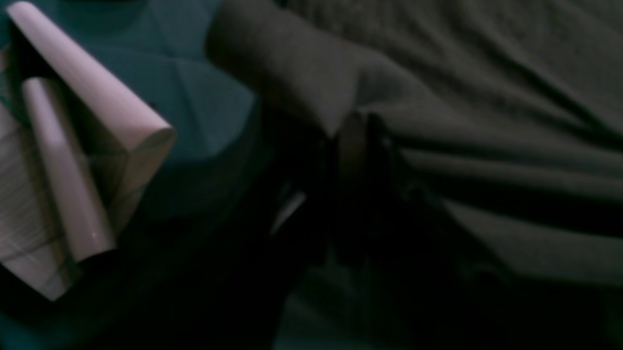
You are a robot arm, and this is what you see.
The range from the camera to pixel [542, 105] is 20 centimetres.
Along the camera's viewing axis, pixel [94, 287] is 18 centimetres out.
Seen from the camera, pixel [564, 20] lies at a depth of 21 centimetres.
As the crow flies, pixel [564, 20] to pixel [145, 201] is 27 centimetres.
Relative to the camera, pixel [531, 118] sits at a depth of 20 centimetres.
